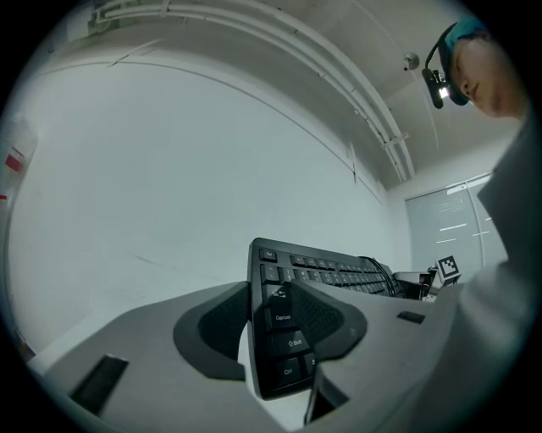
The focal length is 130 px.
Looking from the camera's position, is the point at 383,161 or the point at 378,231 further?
the point at 383,161

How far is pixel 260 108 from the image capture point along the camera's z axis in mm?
739

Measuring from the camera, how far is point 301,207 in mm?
704

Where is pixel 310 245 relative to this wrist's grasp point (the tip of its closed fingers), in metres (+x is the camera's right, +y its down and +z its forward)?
(0.203, 0.108, 0.565)

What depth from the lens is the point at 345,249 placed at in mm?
843

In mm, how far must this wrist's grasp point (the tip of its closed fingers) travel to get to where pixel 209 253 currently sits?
407

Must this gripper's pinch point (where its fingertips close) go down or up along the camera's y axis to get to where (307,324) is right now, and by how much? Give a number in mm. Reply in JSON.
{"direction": "down", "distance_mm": 30}

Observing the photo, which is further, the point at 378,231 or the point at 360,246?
the point at 378,231

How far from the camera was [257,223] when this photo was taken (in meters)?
0.551

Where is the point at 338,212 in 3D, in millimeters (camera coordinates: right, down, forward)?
(491, -28, 882)

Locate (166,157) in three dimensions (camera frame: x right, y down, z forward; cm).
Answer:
(-43.5, -24.3, 41.1)

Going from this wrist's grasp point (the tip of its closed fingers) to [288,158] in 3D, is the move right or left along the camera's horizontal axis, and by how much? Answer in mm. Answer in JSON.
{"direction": "right", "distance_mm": 94}

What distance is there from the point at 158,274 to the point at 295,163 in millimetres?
867

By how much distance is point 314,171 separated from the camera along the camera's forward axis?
84.6 cm

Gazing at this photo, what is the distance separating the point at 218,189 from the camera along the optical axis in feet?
1.642

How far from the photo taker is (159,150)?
0.399 metres

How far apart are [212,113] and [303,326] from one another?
881 mm

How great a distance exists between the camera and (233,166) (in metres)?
0.553

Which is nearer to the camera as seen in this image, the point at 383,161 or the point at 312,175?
the point at 312,175

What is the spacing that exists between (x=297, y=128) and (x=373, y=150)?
6.648ft

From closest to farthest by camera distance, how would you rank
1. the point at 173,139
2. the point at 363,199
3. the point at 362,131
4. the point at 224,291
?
1. the point at 224,291
2. the point at 173,139
3. the point at 363,199
4. the point at 362,131

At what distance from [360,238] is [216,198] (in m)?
1.163

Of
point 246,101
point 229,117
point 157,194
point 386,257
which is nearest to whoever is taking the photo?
point 157,194

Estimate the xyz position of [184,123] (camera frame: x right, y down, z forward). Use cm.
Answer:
(-42.7, -45.2, 46.8)

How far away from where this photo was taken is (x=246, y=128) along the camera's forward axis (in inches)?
25.24

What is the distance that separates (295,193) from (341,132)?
1.503 m

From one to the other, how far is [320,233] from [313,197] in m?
0.230
